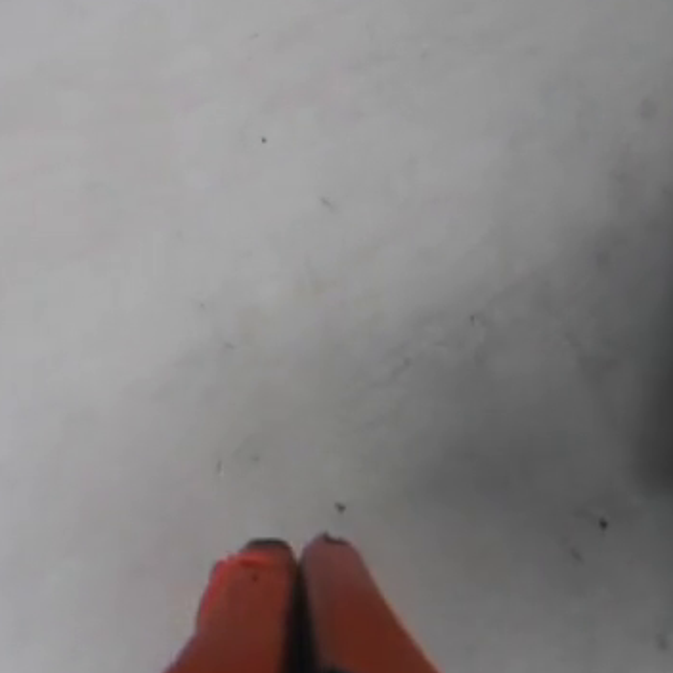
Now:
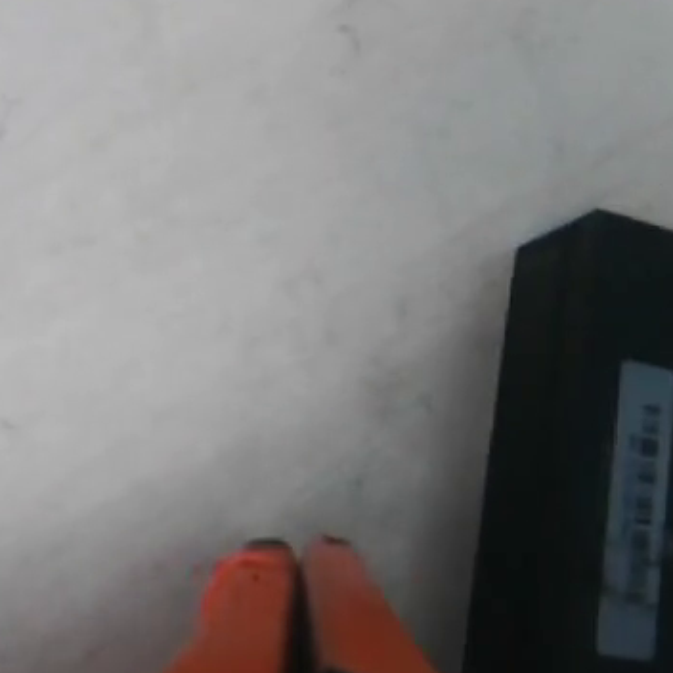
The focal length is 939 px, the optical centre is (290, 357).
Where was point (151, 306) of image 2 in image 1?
[432, 115]
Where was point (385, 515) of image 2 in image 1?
[628, 283]
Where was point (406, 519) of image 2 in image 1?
[646, 286]
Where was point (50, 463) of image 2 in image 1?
[358, 238]
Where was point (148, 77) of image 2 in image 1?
out of view
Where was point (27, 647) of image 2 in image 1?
[347, 371]
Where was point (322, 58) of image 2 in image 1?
out of view
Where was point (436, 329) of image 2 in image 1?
out of view
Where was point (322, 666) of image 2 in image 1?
on the gripper
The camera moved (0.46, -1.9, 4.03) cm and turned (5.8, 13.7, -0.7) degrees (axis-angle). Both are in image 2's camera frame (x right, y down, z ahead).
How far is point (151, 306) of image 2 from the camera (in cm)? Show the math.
In image 1: (432, 115)
Lens distortion: small
With the camera's turn undone = (432, 115) rotated by (-5.8, -13.7, 0.7) degrees = (208, 216)
Shift in y = 216 - 306 = -90 px
Pixels from centre = 216 - 357 = -141 px
Depth = (focal length · move down - pixels from centre · move ahead) / shift = (939 · (-1.9) - (-141) · 4.03) / (-90) = (-1784.1 - (-568.23)) / (-90) = -1215.87 / (-90) = 13.5 cm
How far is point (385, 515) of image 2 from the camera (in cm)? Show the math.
In image 1: (628, 283)
Lens distortion: small
With the camera's turn undone = (628, 283) rotated by (-5.8, -13.7, 0.7) degrees = (390, 383)
Shift in y = 383 - 515 = -132 px
Pixels from centre = 383 - 357 = 26 px
Depth = (focal length · move down - pixels from centre · move ahead) / shift = (939 · (-1.9) - 26 · 4.03) / (-132) = (-1784.1 - 104.78) / (-132) = -1888.88 / (-132) = 14.3 cm
